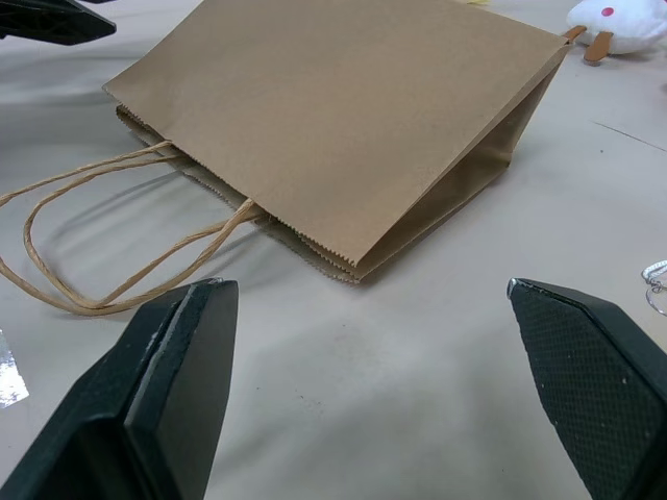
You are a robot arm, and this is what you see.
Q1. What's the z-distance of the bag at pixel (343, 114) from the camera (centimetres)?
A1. Roughly 17.5 cm from the viewpoint.

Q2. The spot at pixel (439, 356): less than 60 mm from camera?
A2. no

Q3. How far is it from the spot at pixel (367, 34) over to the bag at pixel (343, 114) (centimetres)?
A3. It comes to 5.0 cm.

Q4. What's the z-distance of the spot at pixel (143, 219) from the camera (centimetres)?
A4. Roughly 19.0 cm from the viewpoint.

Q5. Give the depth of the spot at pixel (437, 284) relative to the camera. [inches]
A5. 6.4 in.

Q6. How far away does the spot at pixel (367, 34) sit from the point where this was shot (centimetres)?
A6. Approximately 19.4 cm.

